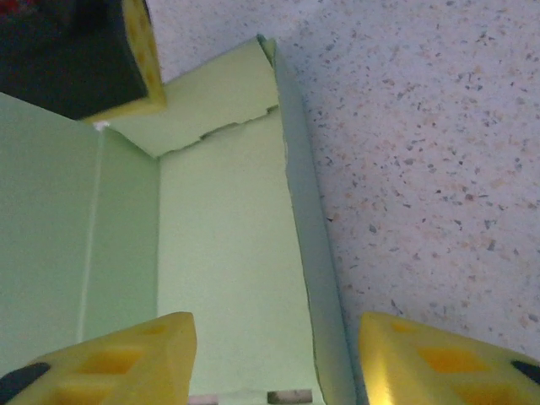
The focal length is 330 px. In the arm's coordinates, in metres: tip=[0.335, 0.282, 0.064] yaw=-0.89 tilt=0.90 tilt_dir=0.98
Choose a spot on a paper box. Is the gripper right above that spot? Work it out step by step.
Paper box: pixel (316, 253)
Going straight down, the gripper lands at: (322, 332)
Offset right in the image ≈ 0.006 m
Offset up in the image ≈ 0.028 m
Image right, in the arm's axes = (cos(yaw), sin(yaw)) = (cos(-0.89), sin(-0.89)) = (0.629, -0.777)
Image up, in the arm's axes = (-sin(yaw), cos(yaw)) = (0.777, 0.629)
Move = offset right × image right + offset up × image up = 0.006 × (0.629, -0.777) + 0.028 × (0.777, 0.629) = (0.026, 0.013) m
New position = tip + move = (0.335, 0.282) + (0.026, 0.013) = (0.361, 0.295) m
Distance to move = √(0.026² + 0.013²) = 0.029 m
Lined up (within 0.02 m)? 0.029 ≥ 0.02, so no
